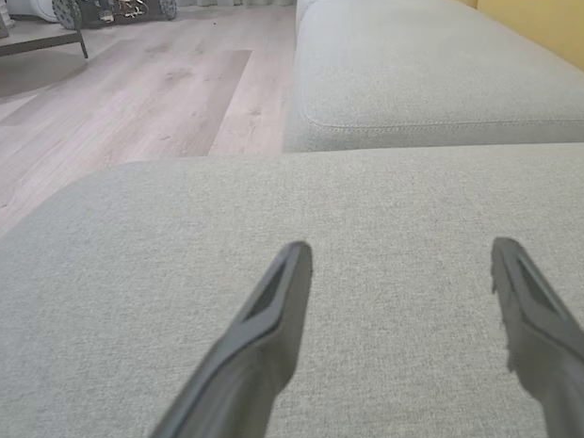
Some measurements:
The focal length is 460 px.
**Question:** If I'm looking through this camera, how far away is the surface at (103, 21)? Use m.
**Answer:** 3.029 meters

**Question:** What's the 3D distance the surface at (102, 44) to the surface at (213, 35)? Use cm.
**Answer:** 56.0 centimeters

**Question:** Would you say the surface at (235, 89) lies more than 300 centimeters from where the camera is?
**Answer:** no

